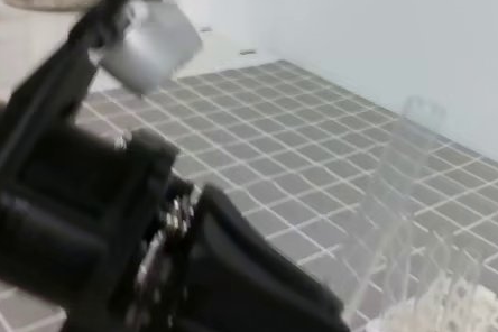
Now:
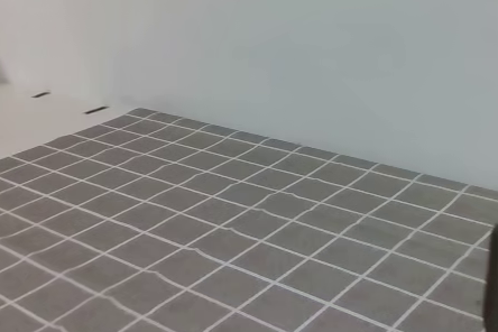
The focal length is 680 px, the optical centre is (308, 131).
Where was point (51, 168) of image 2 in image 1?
[225, 90]
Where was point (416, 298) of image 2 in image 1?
[462, 226]
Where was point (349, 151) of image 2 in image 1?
[435, 127]
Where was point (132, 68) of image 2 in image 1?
[284, 28]
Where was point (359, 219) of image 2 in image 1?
[434, 173]
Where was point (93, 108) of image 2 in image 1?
[245, 49]
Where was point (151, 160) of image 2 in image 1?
[294, 101]
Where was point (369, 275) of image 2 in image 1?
[435, 207]
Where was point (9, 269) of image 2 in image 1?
[210, 150]
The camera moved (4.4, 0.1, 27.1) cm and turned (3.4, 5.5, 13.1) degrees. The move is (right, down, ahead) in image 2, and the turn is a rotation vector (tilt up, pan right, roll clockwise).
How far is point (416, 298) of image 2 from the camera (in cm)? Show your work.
In image 1: (462, 226)
Lens distortion: small
With the camera's turn undone = (462, 226) rotated by (-3.4, -5.5, -13.1) degrees = (418, 235)
Disparity in y = 235 - 298 = -63 px
Pixels from centre = 235 - 131 = 104 px
Depth = (focal length · move down - pixels from centre · move ahead) / disparity = (680 · 0.1 - 104 · 27.1) / (-63) = (68 - 2818.4) / (-63) = -2750.4 / (-63) = 43.7 cm
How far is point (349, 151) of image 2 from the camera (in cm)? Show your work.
In image 1: (435, 127)
Lens distortion: small
With the camera's turn undone = (435, 127) rotated by (-3.4, -5.5, -13.1) degrees = (369, 146)
Disparity in x = 369 - 349 = 20 px
Pixels from centre = 369 - 308 = 61 px
Depth = (focal length · move right - pixels from centre · move ahead) / disparity = (680 · 4.4 - 61 · 27.1) / 20 = (2992 - 1653.1) / 20 = 1338.9 / 20 = 66.9 cm
